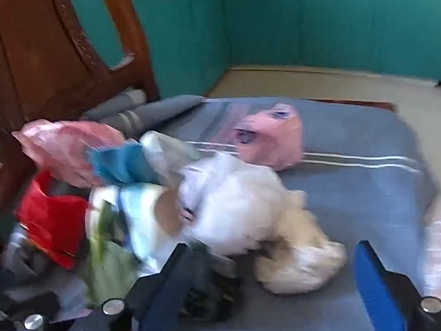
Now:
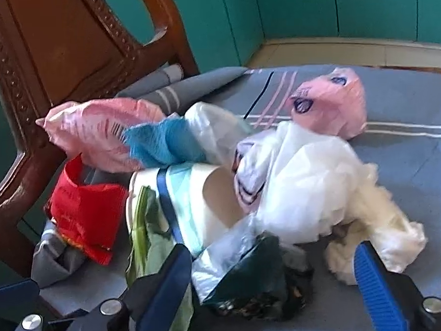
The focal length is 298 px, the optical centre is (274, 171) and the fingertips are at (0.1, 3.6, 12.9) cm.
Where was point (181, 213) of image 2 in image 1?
[133, 225]
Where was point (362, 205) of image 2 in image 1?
[284, 225]
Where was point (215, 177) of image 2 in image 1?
[164, 197]
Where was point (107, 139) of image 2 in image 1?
[74, 157]
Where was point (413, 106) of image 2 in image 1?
[352, 139]
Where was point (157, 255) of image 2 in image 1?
[114, 261]
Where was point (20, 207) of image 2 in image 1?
out of view
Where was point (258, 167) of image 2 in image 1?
[197, 189]
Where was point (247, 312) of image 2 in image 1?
[188, 313]
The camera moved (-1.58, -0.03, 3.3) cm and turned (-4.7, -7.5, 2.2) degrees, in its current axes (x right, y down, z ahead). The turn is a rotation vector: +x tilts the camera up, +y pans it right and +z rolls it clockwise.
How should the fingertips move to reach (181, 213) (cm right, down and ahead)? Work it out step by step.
Same point in image 1: (133, 225)
Lens distortion: too large to triangulate
Depth by eye ~ 18.9 cm
Right of the camera ~ -6.1 cm
Down from the camera ~ 2.7 cm
From the fingertips = (right, down, depth) - fingertips = (-6.1, 2.7, 18.9) - (0.1, 3.6, 12.9) = (-6.2, -0.9, 6.0) cm
Between the fingers? no
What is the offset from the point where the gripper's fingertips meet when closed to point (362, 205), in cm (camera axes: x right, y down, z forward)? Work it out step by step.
Same point in image 1: (284, 225)
Lens distortion: too large to triangulate
Depth by eye ~ 16.5 cm
Right of the camera ~ 5.1 cm
Down from the camera ~ 2.0 cm
From the fingertips = (right, down, depth) - fingertips = (5.1, 2.0, 16.5) - (0.1, 3.6, 12.9) = (5.0, -1.6, 3.6) cm
Between the fingers? no
